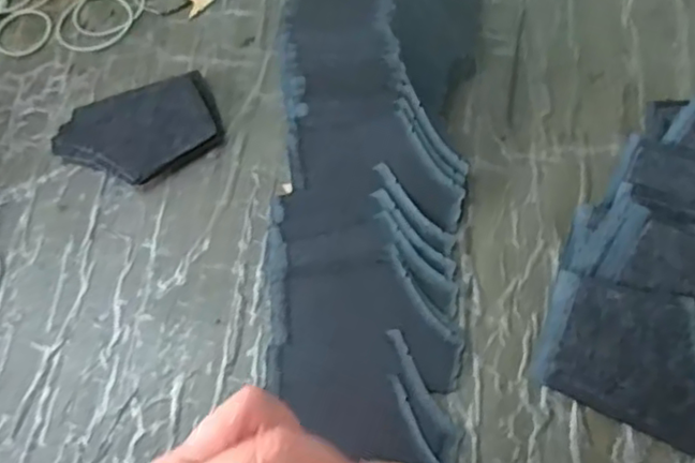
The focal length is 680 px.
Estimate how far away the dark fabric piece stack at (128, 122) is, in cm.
45.7
